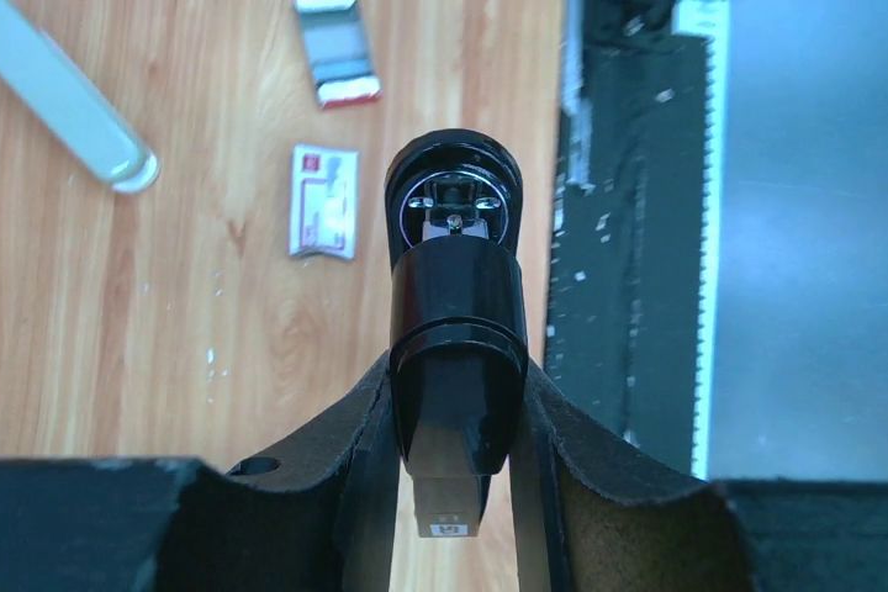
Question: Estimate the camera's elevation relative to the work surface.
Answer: about 346 millimetres

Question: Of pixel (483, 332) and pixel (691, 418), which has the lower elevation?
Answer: pixel (691, 418)

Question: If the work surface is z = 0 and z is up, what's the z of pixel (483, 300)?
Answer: about 248 millimetres

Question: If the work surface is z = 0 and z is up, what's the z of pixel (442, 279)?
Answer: about 245 millimetres

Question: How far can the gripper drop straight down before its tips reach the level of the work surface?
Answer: about 199 millimetres

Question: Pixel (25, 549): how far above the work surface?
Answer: about 309 millimetres

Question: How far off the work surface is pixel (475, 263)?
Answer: about 243 millimetres

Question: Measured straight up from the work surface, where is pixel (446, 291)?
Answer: about 246 millimetres

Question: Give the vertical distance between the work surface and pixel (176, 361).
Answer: about 0 millimetres

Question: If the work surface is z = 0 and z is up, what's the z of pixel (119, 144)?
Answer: about 38 millimetres

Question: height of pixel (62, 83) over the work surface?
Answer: about 44 millimetres

